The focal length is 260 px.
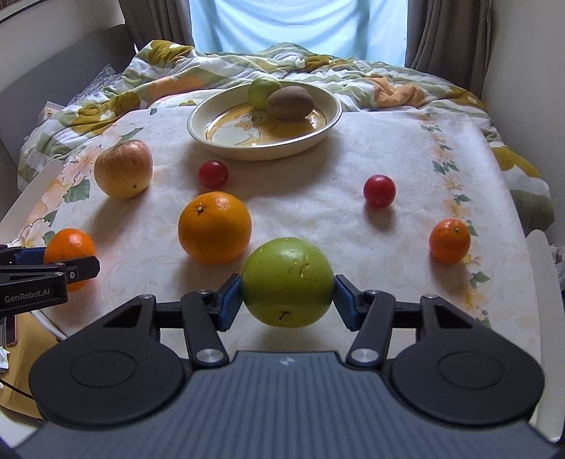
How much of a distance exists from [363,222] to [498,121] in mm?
1112

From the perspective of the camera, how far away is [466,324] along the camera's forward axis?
64 mm

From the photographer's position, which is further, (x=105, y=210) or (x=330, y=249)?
(x=105, y=210)

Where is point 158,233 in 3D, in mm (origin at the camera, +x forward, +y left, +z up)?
(227, 120, -15)

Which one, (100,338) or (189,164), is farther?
(189,164)

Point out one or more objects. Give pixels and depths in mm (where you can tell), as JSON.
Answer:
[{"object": "green apple", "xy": [288, 281], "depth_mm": 113}, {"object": "rumpled quilt", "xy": [318, 71], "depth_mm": 972}, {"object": "bowl", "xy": [212, 141]}, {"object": "small mandarin", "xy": [449, 241], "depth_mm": 174}]

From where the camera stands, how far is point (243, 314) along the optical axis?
0.568ft

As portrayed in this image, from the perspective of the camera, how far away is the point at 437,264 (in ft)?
0.617

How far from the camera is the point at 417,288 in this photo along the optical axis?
6.95 inches

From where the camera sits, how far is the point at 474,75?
915 millimetres

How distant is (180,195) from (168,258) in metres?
0.078

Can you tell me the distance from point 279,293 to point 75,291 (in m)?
0.212

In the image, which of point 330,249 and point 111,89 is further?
point 111,89

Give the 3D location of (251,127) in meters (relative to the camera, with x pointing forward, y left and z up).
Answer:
(0.328, 0.045, 0.116)

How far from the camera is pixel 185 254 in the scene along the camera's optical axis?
8.27 inches

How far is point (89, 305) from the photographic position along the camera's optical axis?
0.175 metres

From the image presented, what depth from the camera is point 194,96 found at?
30.32 inches

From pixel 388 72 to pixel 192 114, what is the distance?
3.203ft
